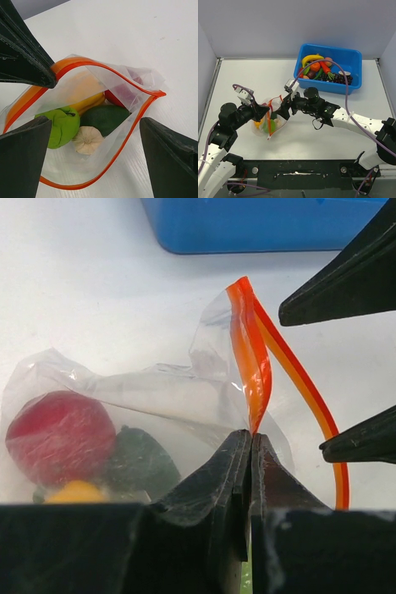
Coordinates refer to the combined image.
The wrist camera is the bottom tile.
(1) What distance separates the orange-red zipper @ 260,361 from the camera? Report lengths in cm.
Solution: 14.6
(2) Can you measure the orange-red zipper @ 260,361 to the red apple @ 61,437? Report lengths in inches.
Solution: 7.9
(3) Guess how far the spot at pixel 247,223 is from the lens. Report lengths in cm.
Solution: 43.1
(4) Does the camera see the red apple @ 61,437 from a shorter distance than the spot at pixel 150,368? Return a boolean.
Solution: true
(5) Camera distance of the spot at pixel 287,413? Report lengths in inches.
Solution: 16.1
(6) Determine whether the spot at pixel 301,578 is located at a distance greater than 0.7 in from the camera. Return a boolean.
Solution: true
